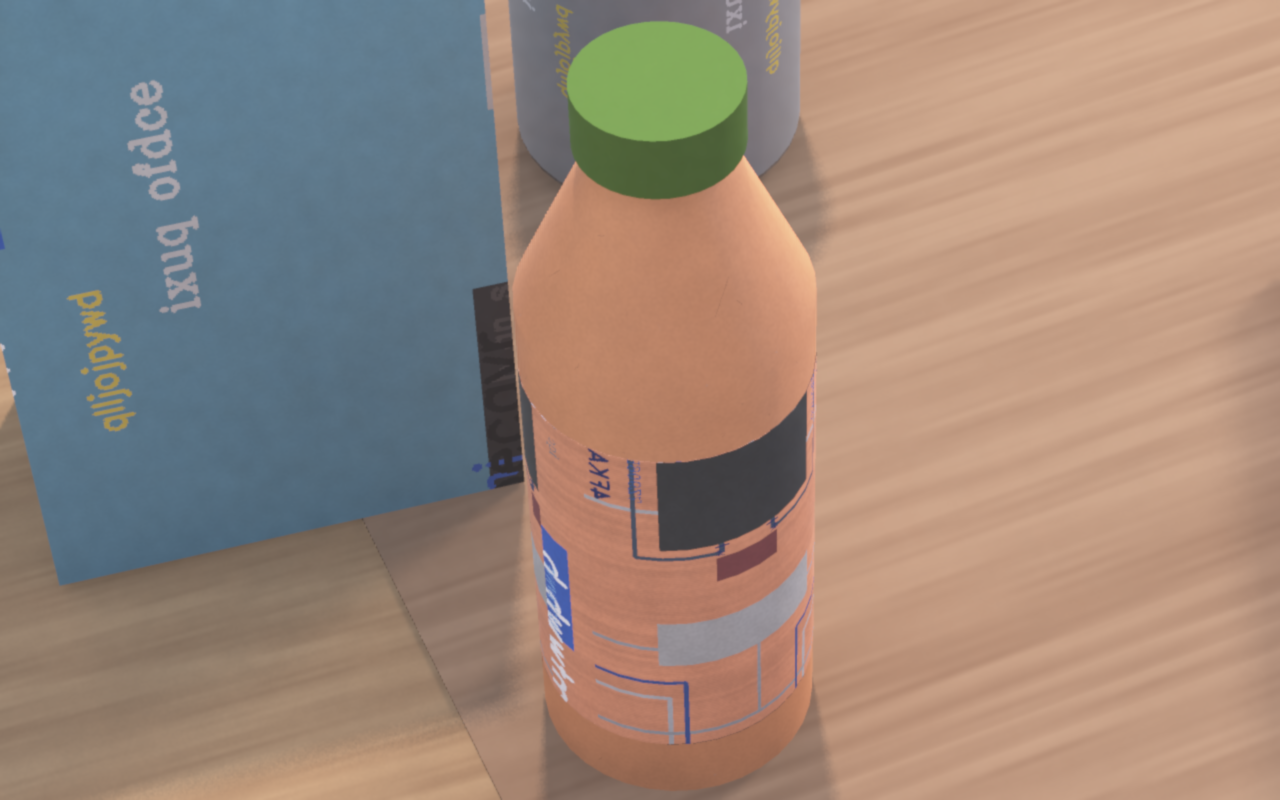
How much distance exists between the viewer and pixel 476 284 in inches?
26.10

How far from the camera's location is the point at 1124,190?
0.765 meters

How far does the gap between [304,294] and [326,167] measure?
3.3 cm

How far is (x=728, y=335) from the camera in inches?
22.41

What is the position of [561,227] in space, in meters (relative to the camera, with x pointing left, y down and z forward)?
(0.013, -0.030, 0.571)

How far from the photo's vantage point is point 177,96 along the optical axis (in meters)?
0.609

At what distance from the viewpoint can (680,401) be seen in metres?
0.572

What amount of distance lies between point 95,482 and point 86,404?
0.023m

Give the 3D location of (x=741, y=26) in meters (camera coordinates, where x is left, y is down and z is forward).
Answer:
(-0.022, -0.081, 0.728)

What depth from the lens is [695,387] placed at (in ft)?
1.873

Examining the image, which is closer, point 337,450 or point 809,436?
point 809,436

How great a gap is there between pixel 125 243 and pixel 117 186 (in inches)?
0.57

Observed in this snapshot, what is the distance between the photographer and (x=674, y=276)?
56.2 cm

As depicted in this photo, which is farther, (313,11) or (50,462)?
(50,462)

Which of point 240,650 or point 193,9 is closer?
point 193,9

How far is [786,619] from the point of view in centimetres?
63.1

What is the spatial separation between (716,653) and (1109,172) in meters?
0.200

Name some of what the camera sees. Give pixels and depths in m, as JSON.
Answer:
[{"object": "bottle", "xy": [669, 423], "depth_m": 0.576}]
